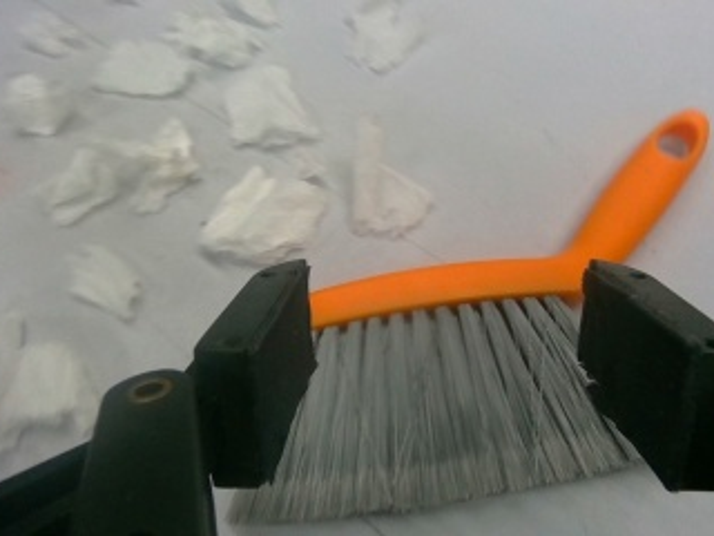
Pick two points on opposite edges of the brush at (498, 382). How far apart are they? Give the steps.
Actual size ≈ 8.1 cm
Opposite edges: (442, 267), (548, 484)
Size in the image = √((548 - 442)² + (484 - 267)²) = 242 px
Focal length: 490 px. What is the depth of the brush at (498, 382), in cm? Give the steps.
Depth = focal length · actual size / size in the image = 490 · 8.1 / 242 = 16.4 cm
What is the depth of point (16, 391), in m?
0.181
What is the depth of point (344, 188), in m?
0.218
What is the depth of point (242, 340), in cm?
7.1
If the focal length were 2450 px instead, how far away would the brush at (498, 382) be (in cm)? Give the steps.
Depth = focal length · actual size / size in the image = 2450 · 8.1 / 242 = 82.0 cm
